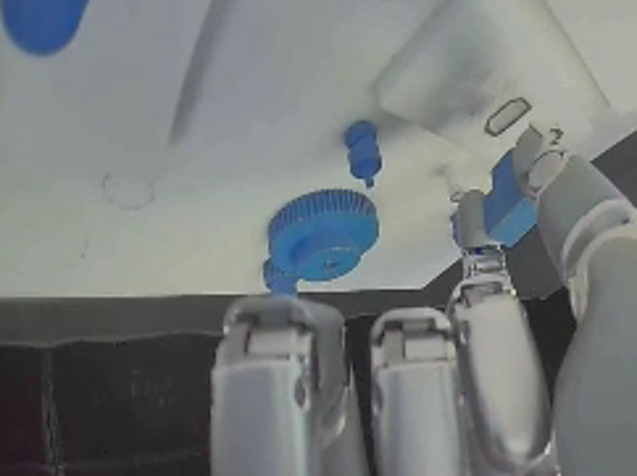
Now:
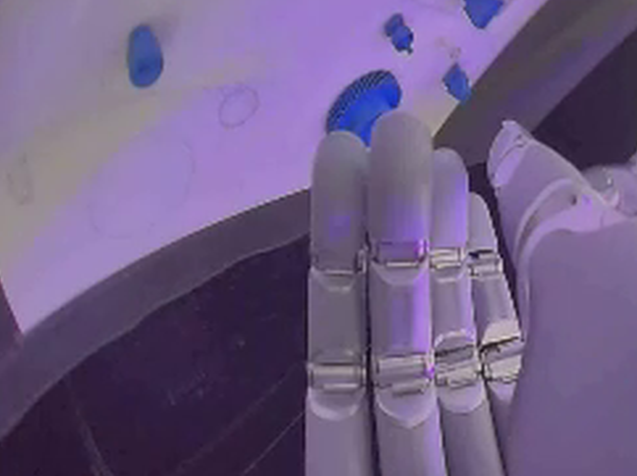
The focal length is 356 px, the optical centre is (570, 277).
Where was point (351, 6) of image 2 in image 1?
[277, 94]
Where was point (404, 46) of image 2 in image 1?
[363, 173]
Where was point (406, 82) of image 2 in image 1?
[388, 218]
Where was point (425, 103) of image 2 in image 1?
[426, 241]
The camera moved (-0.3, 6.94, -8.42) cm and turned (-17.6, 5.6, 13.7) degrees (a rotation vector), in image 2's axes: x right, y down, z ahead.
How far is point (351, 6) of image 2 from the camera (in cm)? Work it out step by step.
Match in image 1: (277, 94)
Lens distortion: too large to triangulate
Depth by eye ≈ 15.0 cm
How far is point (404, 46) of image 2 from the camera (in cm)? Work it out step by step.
Match in image 1: (363, 173)
Lens distortion: too large to triangulate
Depth by eye ≈ 19.2 cm
